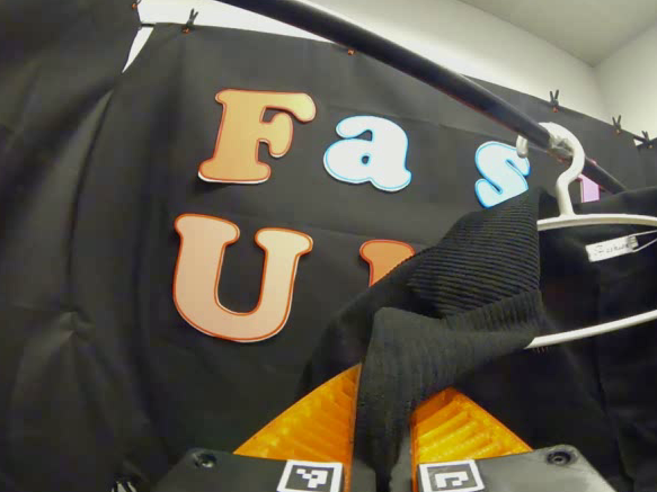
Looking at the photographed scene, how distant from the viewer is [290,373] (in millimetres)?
783

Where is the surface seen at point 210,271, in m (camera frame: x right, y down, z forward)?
(-0.274, 0.073, 0.804)

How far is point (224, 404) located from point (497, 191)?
913 millimetres

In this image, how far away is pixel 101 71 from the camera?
2.405 ft

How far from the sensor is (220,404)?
77.3 centimetres

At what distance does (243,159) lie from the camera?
0.843m

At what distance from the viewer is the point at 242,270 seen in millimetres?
808

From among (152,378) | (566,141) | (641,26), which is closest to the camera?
(566,141)

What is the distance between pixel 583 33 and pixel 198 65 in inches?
76.50

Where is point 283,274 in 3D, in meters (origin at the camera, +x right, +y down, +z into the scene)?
(-0.102, 0.073, 0.805)

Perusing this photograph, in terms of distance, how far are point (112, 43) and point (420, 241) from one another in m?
1.047

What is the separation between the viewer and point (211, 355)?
786 millimetres

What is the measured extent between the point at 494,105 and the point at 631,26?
6.932 ft

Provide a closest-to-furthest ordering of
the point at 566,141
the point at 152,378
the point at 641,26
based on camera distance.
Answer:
1. the point at 566,141
2. the point at 152,378
3. the point at 641,26

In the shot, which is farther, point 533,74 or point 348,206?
point 533,74

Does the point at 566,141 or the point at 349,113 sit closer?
the point at 566,141

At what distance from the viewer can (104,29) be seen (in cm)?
66.2

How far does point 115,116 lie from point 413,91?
0.848 metres

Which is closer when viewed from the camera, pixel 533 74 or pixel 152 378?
pixel 152 378

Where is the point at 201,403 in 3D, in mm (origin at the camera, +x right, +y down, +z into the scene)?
(-322, 444, 773)

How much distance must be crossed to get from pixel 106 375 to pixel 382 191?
0.883 meters

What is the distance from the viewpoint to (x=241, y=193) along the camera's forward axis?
32.76 inches

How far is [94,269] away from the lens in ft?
2.484
